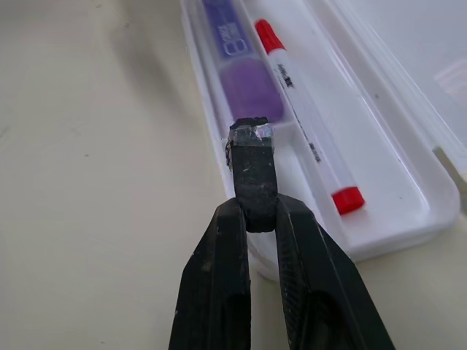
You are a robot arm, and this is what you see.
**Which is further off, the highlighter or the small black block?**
the highlighter

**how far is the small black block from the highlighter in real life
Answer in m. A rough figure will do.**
0.08 m

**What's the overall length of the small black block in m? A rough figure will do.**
0.04 m

